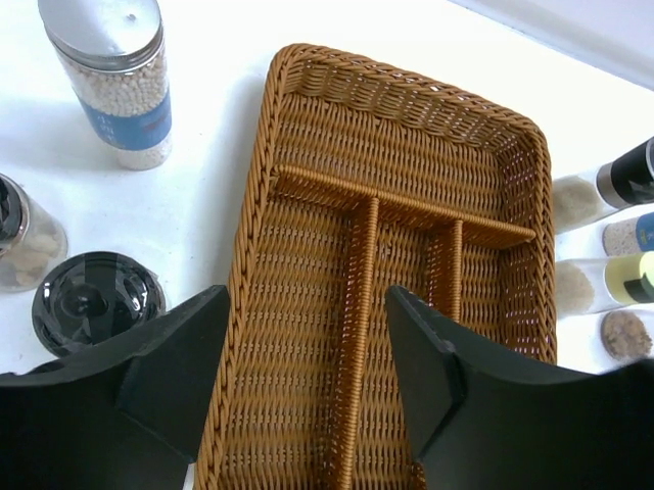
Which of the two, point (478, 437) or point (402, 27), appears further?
point (402, 27)

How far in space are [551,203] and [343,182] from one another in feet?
0.726

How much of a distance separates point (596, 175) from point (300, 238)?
1.013ft

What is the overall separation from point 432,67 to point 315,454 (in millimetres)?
429

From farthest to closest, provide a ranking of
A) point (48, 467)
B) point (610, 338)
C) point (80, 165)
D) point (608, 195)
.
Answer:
point (610, 338), point (608, 195), point (80, 165), point (48, 467)

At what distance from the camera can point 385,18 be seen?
0.459m

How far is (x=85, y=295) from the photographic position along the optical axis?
0.208 meters

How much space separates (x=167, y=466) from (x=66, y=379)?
0.042 meters

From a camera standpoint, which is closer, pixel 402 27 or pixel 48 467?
pixel 48 467

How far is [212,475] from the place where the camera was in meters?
0.255

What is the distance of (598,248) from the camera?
0.484m

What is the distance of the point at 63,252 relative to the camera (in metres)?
0.308

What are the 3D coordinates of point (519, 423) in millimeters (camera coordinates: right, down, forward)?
(26, 23, 52)

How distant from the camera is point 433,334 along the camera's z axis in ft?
0.312

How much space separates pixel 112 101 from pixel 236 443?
0.258 m

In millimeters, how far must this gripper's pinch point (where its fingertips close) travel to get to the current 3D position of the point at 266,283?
197

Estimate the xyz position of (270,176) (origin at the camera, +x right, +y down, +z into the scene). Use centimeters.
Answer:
(-3.9, -6.0, 31.9)

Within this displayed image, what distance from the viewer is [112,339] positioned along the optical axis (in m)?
0.094

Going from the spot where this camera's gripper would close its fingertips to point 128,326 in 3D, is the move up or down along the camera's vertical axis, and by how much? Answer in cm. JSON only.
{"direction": "down", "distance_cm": 2.4}

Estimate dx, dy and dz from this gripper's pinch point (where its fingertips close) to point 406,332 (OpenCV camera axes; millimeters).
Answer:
(31, 8, -31)

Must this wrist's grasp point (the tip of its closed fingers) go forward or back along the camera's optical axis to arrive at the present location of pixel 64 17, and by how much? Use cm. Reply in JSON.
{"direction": "forward", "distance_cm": 5.0}

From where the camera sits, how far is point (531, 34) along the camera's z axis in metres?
0.534

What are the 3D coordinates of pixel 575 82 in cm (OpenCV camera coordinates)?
(35.0, -23.1, 53.8)

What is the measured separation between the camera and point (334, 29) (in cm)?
43.3

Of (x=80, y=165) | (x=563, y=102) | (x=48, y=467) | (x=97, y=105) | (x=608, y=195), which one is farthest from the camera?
(x=563, y=102)

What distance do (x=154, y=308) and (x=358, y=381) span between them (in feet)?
0.512

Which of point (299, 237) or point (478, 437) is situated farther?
point (299, 237)
